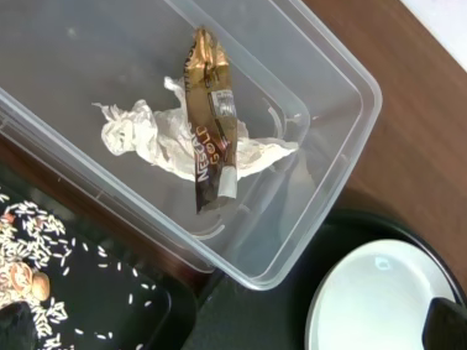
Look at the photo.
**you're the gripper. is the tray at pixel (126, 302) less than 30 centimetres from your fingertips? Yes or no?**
Yes

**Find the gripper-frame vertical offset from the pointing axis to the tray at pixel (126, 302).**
Down 14.9 centimetres

